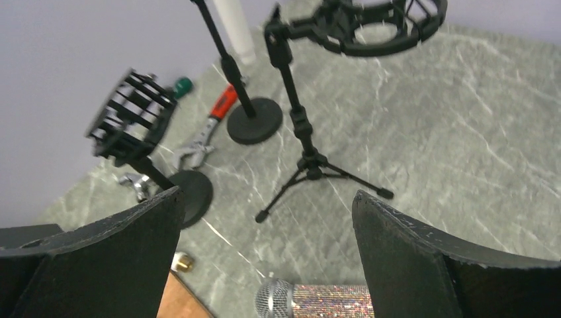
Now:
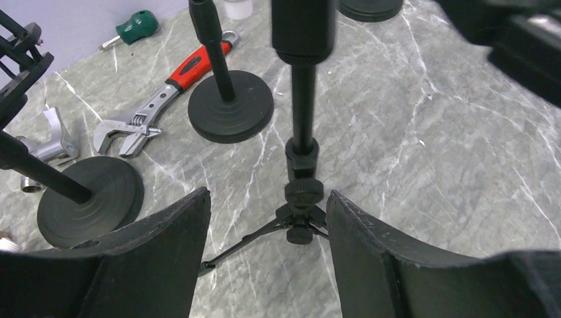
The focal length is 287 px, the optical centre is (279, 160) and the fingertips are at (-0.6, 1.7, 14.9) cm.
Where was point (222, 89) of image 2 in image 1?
[247, 109]
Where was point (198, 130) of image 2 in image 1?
[237, 140]
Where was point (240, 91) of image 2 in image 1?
[258, 108]
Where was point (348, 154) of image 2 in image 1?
[338, 129]
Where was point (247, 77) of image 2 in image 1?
[261, 100]
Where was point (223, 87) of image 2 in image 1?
[247, 108]
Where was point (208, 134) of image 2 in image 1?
[244, 140]
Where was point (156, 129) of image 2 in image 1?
[210, 146]
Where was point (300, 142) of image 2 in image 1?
[295, 108]
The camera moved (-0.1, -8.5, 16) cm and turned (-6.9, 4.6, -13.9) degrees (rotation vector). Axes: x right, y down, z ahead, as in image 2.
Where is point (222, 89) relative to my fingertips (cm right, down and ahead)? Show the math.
In image 1: (247, 109)
Lens distortion: small
Corrected for the turn = (247, 109) rotated by (6.9, -4.6, 13.9) degrees = (240, 63)
Shift in y = 63 - 89 = -26 px
Pixels from centre = 63 - 160 = -97 px
Depth = (focal length * move down - pixels from centre * move ahead) / shift = (287 * (-8.5) - (-97) * 16) / (-26) = (-2439.5 - (-1552)) / (-26) = -887.5 / (-26) = 34.1 cm
Right of the camera = (x - centre x) * depth / focal length = (222 - 279) * 34.1 / 287 = -6.8 cm
Down from the camera = (y - centre y) * depth / focal length = (89 - 160) * 34.1 / 287 = -8.4 cm
Offset = (right, down, depth) - fingertips = (-6.8, -8.4, 34.1) - (-0.6, 1.7, 14.9) = (-6.2, -10.1, 19.2) cm
Is that point where the fingertips would close? no
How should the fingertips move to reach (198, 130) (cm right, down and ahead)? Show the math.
In image 1: (237, 140)
Lens distortion: small
Corrected for the turn = (237, 140) rotated by (6.9, -4.6, 13.9) degrees = (223, 92)
Shift in y = 92 - 130 = -38 px
Pixels from centre = 92 - 160 = -68 px
Depth = (focal length * move down - pixels from centre * move ahead) / shift = (287 * (-8.5) - (-68) * 16) / (-38) = (-2439.5 - (-1088)) / (-38) = -1351.5 / (-38) = 35.6 cm
Right of the camera = (x - centre x) * depth / focal length = (198 - 279) * 35.6 / 287 = -10.0 cm
Down from the camera = (y - centre y) * depth / focal length = (130 - 160) * 35.6 / 287 = -3.7 cm
Offset = (right, down, depth) - fingertips = (-10.0, -3.7, 35.6) - (-0.6, 1.7, 14.9) = (-9.4, -5.4, 20.7) cm
Is that point where the fingertips would close? no
